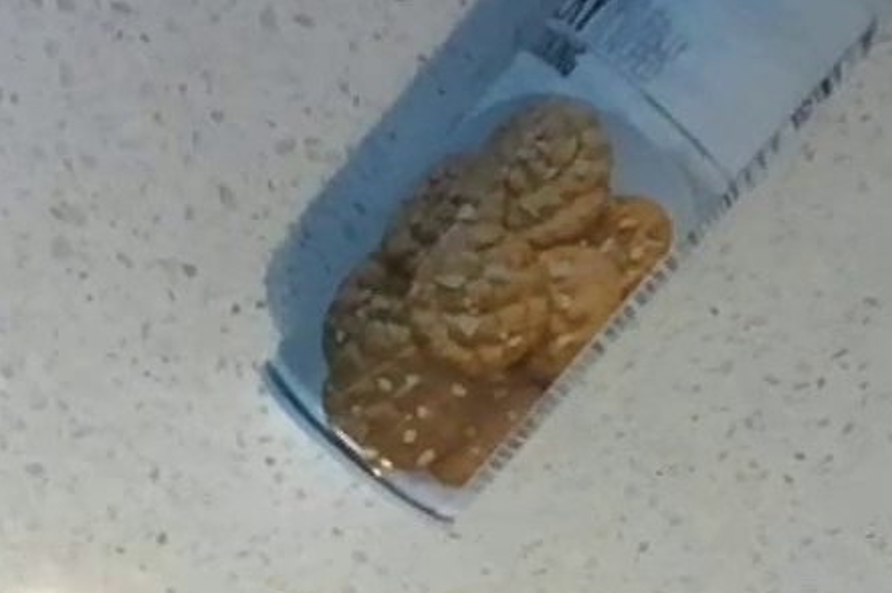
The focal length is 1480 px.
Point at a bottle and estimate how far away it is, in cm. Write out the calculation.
Pixel: (729, 7)
Endpoints: (543, 24), (739, 192)
Apparent size = √((739 - 543)² + (192 - 24)²) = 258 px
Real size ≈ 5.4 cm
Depth = focal length · real size / apparent size = 1480 · 5.4 / 258 = 31.0 cm
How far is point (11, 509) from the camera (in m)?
0.360
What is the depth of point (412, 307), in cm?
30.6
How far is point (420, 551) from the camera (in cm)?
38.7
